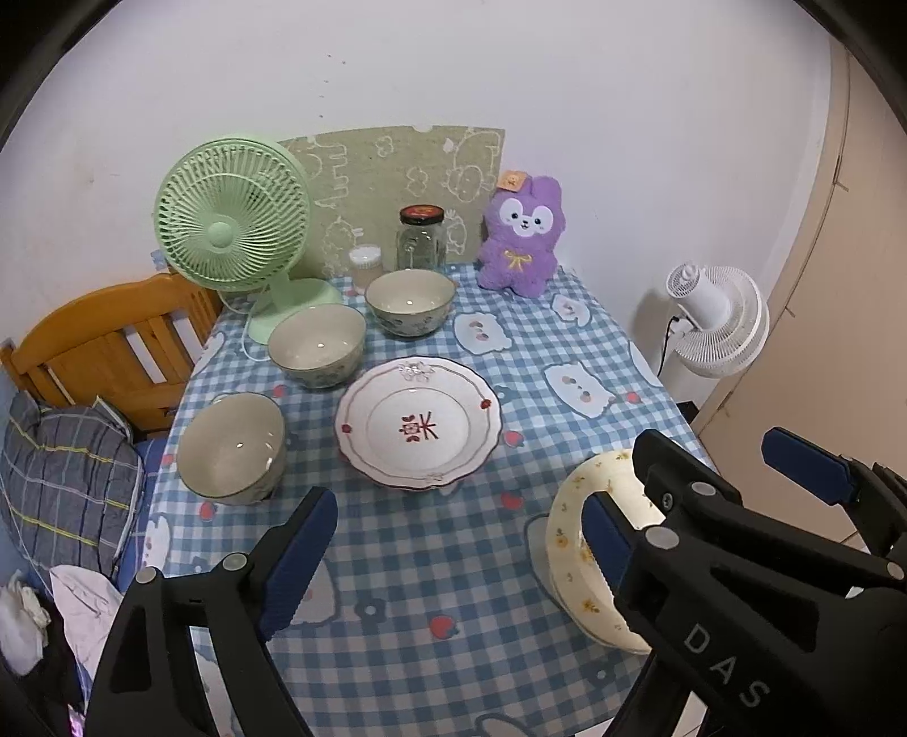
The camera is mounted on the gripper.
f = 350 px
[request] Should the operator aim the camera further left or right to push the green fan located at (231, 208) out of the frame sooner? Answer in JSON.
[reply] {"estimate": "right"}
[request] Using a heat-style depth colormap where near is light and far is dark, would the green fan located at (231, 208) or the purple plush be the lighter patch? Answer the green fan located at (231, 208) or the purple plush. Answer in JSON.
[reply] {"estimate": "the green fan"}
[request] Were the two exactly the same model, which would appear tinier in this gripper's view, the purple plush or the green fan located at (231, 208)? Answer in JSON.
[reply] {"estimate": "the purple plush"}
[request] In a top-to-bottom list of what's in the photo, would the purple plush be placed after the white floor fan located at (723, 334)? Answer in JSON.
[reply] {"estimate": "no"}
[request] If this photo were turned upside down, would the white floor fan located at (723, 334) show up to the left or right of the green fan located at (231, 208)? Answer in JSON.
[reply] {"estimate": "left"}
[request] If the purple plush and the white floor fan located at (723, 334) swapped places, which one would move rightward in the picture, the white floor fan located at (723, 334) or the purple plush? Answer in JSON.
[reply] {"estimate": "the purple plush"}
